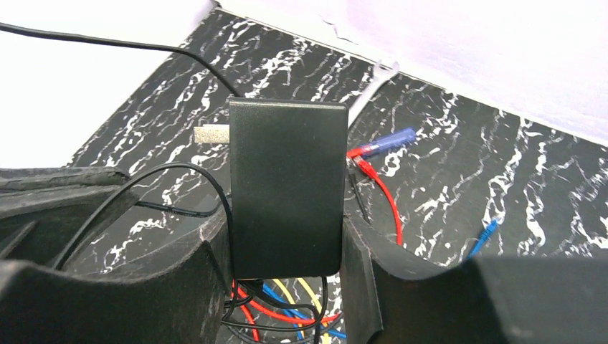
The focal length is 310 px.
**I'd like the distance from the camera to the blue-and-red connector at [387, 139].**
~51.1 centimetres

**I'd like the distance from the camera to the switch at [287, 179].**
~11.7 centimetres

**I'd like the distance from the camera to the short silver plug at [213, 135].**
~12.1 centimetres

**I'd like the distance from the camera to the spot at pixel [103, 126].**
~65.2 centimetres

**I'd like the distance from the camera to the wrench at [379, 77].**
~58.1 centimetres

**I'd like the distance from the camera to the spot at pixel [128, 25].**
~66.1 centimetres

